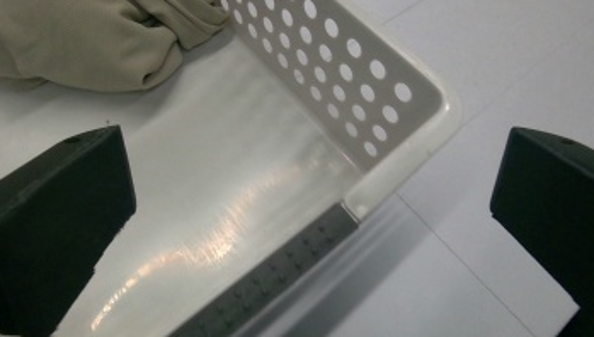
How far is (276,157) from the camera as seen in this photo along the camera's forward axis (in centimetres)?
21.5

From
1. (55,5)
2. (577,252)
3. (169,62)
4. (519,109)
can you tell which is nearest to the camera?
(577,252)

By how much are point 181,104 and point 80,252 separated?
0.170 metres

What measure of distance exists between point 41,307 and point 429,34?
275 mm

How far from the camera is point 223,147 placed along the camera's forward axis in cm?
21.5

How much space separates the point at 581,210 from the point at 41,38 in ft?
0.751

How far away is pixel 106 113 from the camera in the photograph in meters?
0.220

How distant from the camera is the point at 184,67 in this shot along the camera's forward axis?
0.239m

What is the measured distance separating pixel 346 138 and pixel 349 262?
0.224ft

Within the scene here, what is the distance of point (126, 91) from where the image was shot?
0.684 feet

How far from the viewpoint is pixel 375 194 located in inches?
4.75

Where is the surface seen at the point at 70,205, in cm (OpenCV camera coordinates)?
(-4.2, 0.7, 6.6)

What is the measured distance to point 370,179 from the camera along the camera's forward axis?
0.402ft

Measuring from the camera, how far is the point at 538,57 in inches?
10.39

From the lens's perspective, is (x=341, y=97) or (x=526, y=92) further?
(x=526, y=92)

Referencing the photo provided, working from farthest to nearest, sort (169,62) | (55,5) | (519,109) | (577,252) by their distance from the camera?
1. (519,109)
2. (169,62)
3. (55,5)
4. (577,252)

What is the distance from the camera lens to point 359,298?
0.185 m

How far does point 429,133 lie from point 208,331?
0.096 m

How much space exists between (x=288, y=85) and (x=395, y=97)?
0.088 m

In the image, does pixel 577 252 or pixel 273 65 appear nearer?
pixel 577 252

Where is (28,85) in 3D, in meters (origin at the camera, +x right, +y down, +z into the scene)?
(-0.164, -0.051, 0.218)

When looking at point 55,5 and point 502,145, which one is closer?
point 55,5

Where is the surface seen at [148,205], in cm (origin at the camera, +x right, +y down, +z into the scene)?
(-8.1, 2.0, 19.7)
